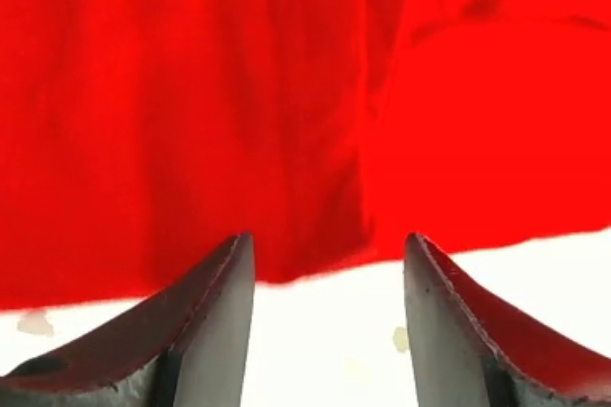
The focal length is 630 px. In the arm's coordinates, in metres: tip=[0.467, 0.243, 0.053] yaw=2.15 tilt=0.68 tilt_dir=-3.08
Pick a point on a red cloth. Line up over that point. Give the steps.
Red cloth: pixel (132, 21)
Going straight down, the gripper lands at: (290, 213)
Gap right in the picture ≈ -0.036 m
Gap up in the picture ≈ 0.052 m
Picture right, in the arm's axes = (cos(yaw), sin(yaw)) = (cos(2.15), sin(2.15)) = (-0.547, 0.837)
Picture up, in the arm's axes = (-sin(yaw), cos(yaw)) = (-0.837, -0.547)
Move = gap right × picture right + gap up × picture up = -0.036 × (-0.547, 0.837) + 0.052 × (-0.837, -0.547) = (-0.024, -0.059) m
Target = tip + move = (0.467, 0.243) + (-0.024, -0.059) = (0.443, 0.184) m
Distance to move = √((-0.024)² + (-0.059)²) = 0.064 m
Lined up already (within 0.02 m)? 0.064 ≥ 0.02, so no
